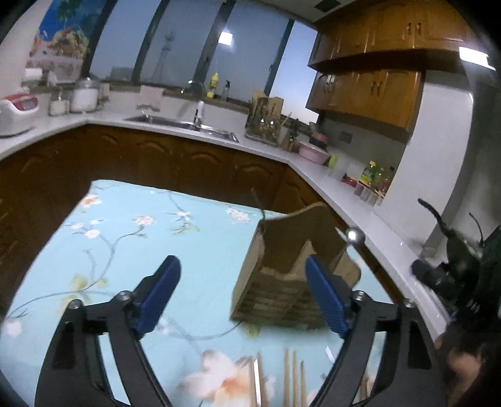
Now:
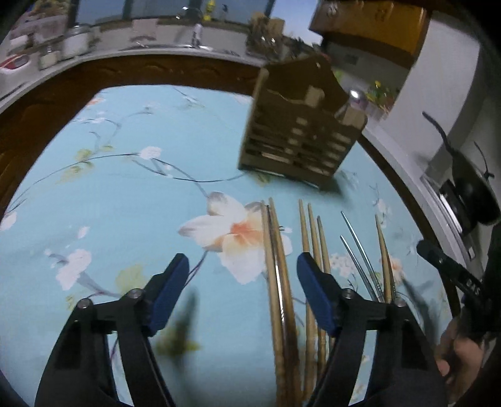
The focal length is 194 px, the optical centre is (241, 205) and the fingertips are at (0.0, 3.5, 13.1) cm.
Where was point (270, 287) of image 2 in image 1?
out of view
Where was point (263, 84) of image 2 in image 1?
[259, 262]
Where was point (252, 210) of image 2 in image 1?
[241, 366]
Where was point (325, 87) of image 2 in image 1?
[322, 239]
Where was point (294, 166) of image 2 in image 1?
[283, 319]
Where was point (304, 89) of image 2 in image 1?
[300, 247]
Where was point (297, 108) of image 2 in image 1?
[290, 283]
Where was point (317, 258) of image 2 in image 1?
[295, 399]
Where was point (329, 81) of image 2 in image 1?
[327, 234]
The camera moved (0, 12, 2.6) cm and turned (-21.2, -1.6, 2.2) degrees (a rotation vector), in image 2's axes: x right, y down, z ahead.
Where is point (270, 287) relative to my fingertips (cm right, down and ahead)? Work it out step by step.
In image 1: out of view, so can't triangulate
Estimated depth ≈ 16.6 cm
Right of the camera ≈ 2.7 cm
Down from the camera ≈ 7.6 cm
Offset = (right, down, depth) - fingertips = (2.7, 7.6, 16.6) - (0.0, 3.5, 13.1) = (2.7, 4.1, 3.5) cm
Between the fingers? no
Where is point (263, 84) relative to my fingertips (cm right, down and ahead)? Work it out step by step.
In image 1: (259, 262)
Lens distortion: too large to triangulate
Estimated depth ≈ 18.1 cm
Right of the camera ≈ 2.5 cm
Down from the camera ≈ -13.2 cm
Offset = (right, down, depth) - fingertips = (2.5, -13.2, 18.1) - (0.0, 3.5, 13.1) = (2.5, -16.7, 5.0) cm
Between the fingers? no
